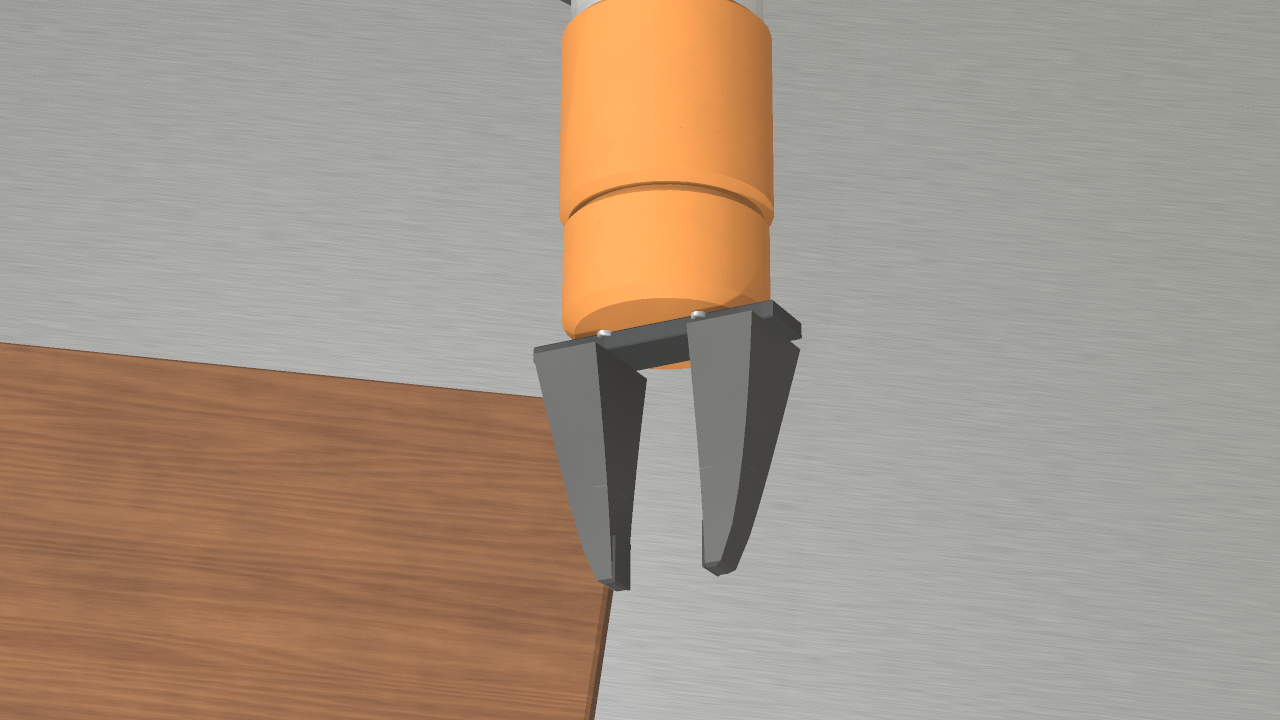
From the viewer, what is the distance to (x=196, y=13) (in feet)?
7.558

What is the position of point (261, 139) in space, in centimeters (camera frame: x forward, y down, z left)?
(224.1, -15.8, 27.1)

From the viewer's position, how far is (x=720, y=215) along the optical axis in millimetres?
997

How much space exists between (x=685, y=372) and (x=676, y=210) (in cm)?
114.0

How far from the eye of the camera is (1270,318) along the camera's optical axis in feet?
7.050

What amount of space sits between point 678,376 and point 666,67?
1.124 meters

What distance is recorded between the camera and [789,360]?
1001mm

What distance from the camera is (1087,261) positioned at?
7.139ft

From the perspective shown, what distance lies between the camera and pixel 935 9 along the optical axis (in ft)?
7.537

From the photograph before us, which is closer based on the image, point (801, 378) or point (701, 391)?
point (701, 391)

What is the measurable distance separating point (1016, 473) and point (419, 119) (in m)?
0.506

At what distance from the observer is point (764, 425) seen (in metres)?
0.986

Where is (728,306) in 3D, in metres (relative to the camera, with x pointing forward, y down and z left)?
(0.992, -0.017, -0.028)

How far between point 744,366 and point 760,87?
0.343 feet

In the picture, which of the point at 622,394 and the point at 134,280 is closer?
the point at 622,394

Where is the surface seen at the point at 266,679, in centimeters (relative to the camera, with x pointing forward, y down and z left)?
(131.6, 13.4, 15.7)

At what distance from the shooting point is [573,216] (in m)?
1.013

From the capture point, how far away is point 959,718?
78.32 inches

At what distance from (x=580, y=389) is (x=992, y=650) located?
1056mm

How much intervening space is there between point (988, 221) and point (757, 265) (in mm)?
1211
